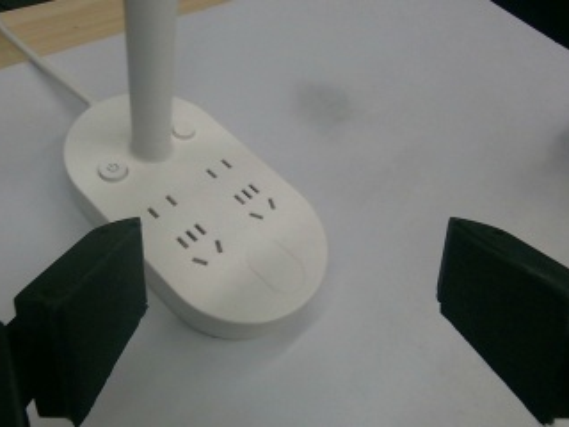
Seen from the camera, pixel [507, 223] lies at a depth of 13 inches.
Between pixel [244, 278] and pixel [539, 241], the lens is nearest to pixel [244, 278].
From the viewpoint of this photo, pixel [249, 152] is 10 inches away.
